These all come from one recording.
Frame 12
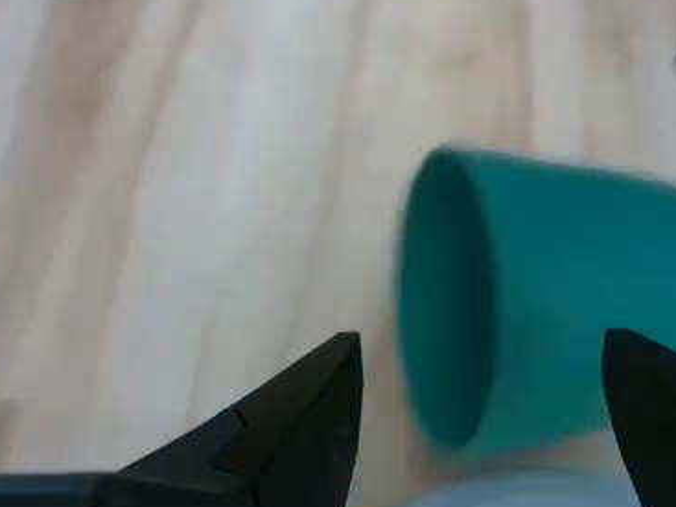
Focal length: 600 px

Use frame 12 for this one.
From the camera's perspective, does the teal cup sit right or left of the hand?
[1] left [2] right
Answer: [2]
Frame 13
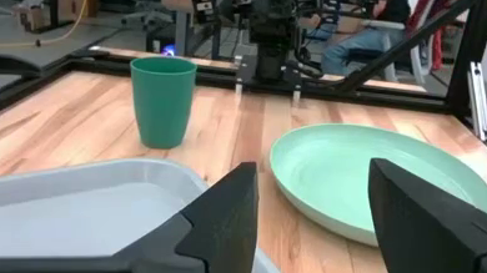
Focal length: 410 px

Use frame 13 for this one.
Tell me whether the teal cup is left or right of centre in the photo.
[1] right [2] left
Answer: [2]
